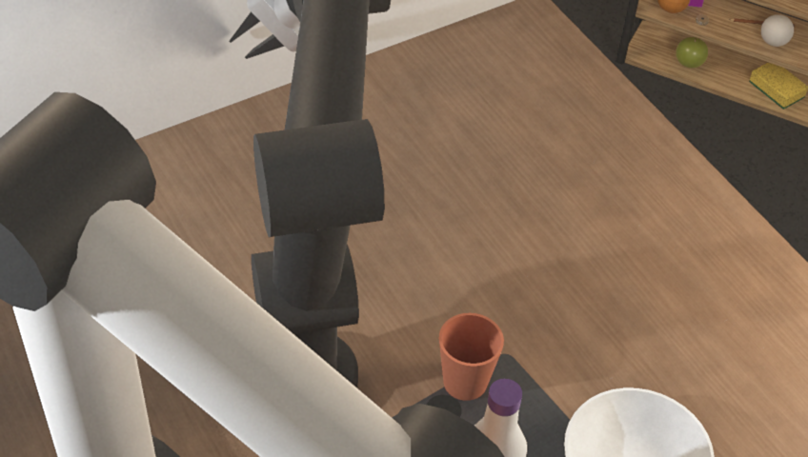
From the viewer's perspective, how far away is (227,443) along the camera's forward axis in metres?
1.454

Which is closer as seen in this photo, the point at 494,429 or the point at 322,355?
the point at 494,429

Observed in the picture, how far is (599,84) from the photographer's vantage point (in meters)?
1.840

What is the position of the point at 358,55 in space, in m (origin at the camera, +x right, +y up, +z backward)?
(-0.042, 0.161, -1.266)

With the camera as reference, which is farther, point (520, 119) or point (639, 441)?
point (520, 119)

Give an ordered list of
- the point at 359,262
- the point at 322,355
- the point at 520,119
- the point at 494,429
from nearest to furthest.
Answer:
1. the point at 494,429
2. the point at 322,355
3. the point at 359,262
4. the point at 520,119

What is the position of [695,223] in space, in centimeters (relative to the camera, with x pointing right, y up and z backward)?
(36.1, 0.7, -168.6)

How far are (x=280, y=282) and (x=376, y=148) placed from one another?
0.795 ft

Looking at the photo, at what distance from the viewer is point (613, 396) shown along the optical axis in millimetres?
1473

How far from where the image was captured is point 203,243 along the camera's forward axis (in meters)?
1.630

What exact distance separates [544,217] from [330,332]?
39.8 centimetres

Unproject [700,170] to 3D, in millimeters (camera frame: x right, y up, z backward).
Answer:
(381, 74, -1744)

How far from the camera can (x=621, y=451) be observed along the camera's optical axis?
146.4 centimetres

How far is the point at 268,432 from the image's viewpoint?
908 millimetres

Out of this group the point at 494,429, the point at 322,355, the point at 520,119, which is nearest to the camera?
the point at 494,429

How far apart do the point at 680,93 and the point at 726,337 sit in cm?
150.1

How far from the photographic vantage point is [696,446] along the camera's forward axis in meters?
1.448

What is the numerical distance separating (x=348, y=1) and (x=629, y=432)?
556 mm

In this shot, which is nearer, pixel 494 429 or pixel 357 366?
pixel 494 429

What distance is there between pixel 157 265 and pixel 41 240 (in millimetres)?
78

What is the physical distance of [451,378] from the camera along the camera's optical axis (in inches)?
57.99

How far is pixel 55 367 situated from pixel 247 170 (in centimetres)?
73.3

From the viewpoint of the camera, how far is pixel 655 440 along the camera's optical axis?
4.834ft
